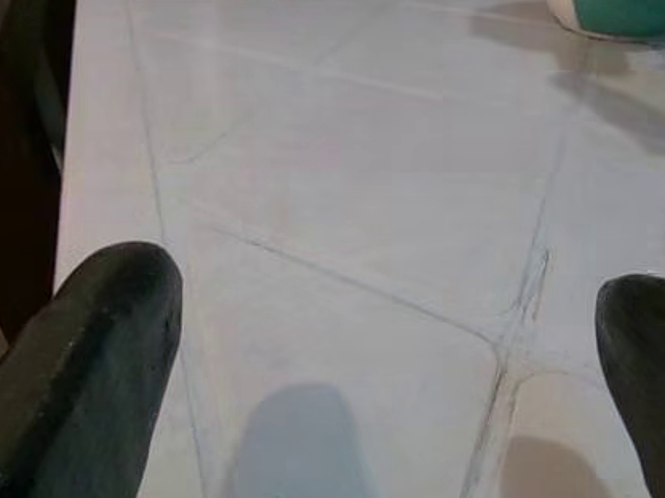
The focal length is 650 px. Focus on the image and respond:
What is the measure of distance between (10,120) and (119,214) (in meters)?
0.24

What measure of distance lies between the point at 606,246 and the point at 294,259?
0.08 metres

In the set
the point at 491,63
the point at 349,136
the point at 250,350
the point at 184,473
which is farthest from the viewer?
the point at 491,63

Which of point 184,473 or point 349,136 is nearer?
point 184,473

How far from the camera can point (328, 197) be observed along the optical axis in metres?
0.19

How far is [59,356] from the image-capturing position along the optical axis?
68 mm

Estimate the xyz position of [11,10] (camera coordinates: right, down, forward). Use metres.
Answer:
(-0.194, -0.145, 0.397)

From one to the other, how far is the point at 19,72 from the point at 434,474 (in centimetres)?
36.9

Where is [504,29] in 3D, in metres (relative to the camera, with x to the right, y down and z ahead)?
(0.083, -0.106, 0.311)

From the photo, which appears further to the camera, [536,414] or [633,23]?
[633,23]

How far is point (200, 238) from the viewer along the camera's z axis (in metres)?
0.18

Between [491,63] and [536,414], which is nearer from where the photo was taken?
[536,414]

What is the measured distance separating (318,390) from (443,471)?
0.03 meters

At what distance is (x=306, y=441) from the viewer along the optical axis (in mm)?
125

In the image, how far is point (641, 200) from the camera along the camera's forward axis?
19.0cm

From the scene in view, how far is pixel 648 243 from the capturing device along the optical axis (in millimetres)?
173

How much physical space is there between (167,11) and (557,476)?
0.31 m

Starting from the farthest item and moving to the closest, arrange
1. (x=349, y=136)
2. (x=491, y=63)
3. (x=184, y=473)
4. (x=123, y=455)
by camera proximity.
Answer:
(x=491, y=63)
(x=349, y=136)
(x=184, y=473)
(x=123, y=455)

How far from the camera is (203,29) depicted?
0.32 meters

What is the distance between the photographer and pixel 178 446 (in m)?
0.12

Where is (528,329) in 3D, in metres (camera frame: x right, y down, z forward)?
(0.045, 0.018, 0.148)

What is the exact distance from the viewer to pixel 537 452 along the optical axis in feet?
0.40

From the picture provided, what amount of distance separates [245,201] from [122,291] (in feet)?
0.37
